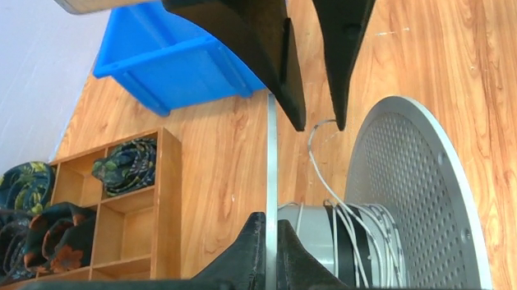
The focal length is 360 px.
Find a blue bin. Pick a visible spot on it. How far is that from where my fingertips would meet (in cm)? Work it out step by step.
Where the fingertips would meet: pixel (272, 225), depth ≈ 14.9 cm
Blue bin: pixel (174, 66), depth ≈ 44.8 cm
Ahead = object depth - fingertip depth = 44.8 - 14.9 = 29.9 cm
Right of the fingertips ≈ -12.5 cm
Down from the fingertips ≈ -16.3 cm
Distance = sqrt(ahead^2 + right^2 + down^2) = sqrt(29.9^2 + (-12.5)^2 + (-16.3)^2) = 36.3 cm
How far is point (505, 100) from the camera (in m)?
0.37
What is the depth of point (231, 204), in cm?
43.6
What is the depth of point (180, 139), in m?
0.51
